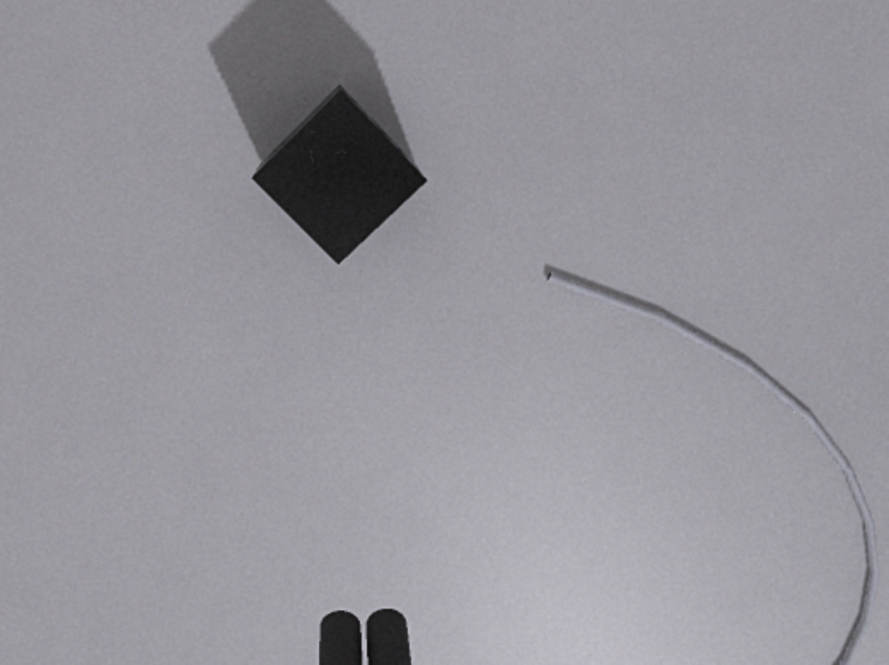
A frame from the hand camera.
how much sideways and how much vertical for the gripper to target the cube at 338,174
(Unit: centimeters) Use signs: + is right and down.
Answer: [-0.2, -1.9]
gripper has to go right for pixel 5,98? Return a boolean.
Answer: false
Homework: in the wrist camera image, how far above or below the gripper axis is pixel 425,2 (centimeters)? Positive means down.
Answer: -7.8
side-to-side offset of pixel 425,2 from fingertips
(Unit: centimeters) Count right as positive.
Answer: 3.3
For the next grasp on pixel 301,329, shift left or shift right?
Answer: left
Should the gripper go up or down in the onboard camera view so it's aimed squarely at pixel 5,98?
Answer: up
